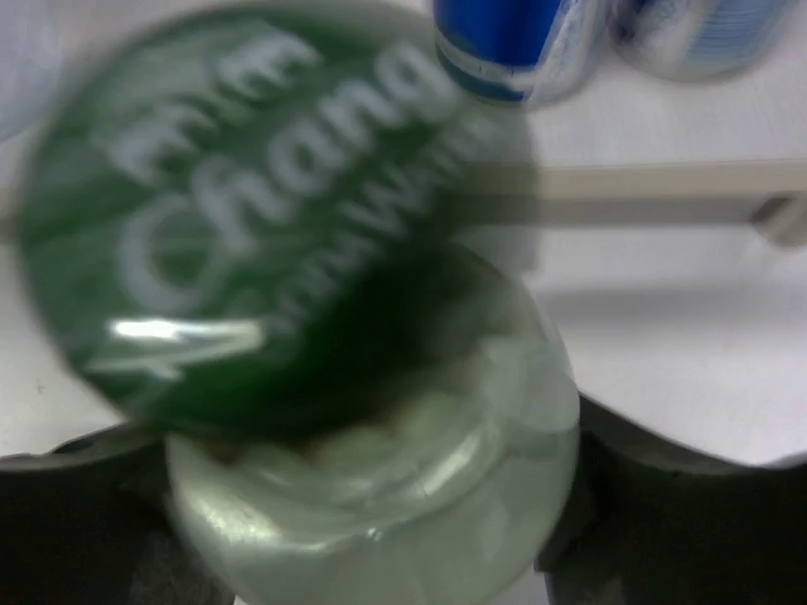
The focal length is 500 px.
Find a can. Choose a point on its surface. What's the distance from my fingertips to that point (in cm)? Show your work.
Where the fingertips would meet: at (396, 361), depth ≈ 14.9 cm
Can: at (511, 51), depth ≈ 13.4 cm
Forward = object depth - fingertip depth = 13.4 - 14.9 = -1.5 cm
Right of the fingertips ≈ 3.2 cm
Down from the fingertips ≈ -8.6 cm
Distance = sqrt(forward^2 + right^2 + down^2) = sqrt((-1.5)^2 + 3.2^2 + (-8.6)^2) = 9.3 cm
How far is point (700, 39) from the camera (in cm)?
14.2
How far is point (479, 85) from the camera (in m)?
0.15
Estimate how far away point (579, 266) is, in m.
0.20
